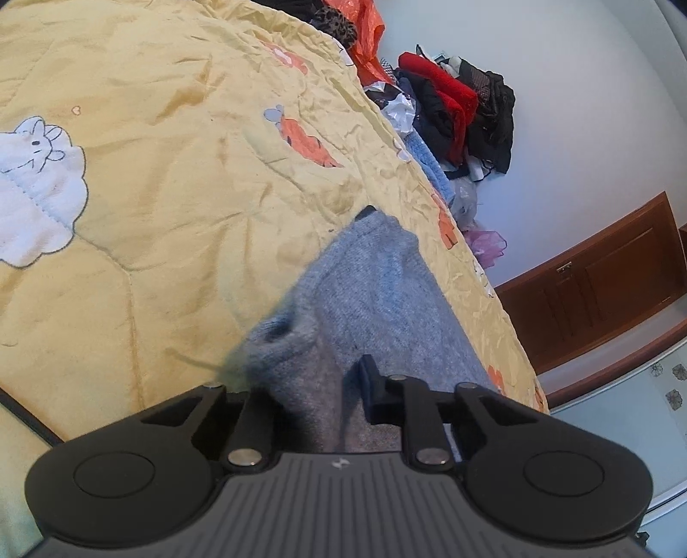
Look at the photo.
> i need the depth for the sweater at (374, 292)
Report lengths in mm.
201 mm.
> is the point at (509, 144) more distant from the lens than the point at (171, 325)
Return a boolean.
True
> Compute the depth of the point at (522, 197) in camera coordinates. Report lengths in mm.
2047 mm.
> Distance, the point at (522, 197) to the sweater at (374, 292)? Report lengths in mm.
2376 mm.
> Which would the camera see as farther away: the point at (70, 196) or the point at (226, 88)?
The point at (226, 88).
